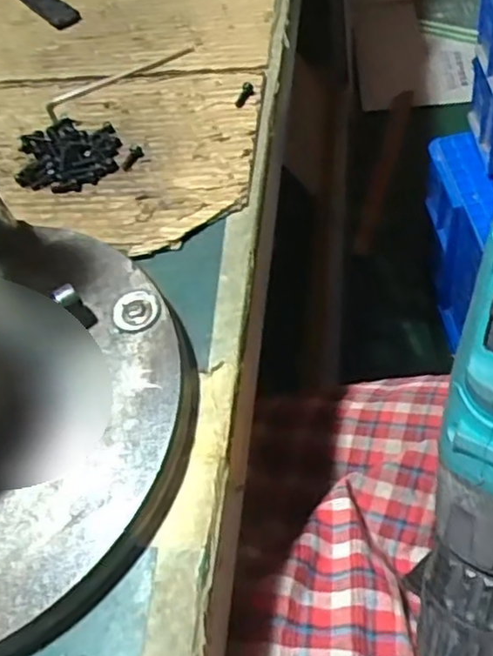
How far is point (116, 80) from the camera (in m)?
0.42
